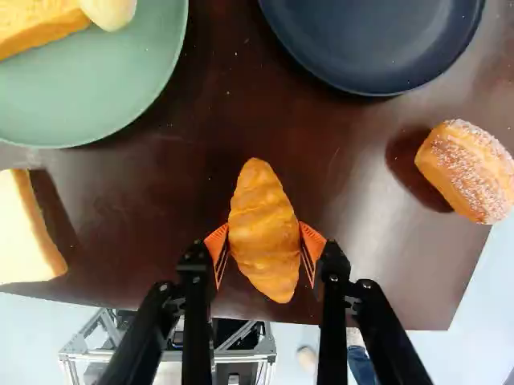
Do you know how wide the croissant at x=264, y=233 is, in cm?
around 6.1 centimetres
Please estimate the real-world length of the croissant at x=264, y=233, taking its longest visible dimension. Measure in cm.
around 12.7 centimetres
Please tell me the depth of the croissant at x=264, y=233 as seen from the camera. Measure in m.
around 0.158 metres
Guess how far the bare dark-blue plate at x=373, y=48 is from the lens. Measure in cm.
around 19.7 centimetres
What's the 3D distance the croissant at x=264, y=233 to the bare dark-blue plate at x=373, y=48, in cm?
around 22.1 centimetres
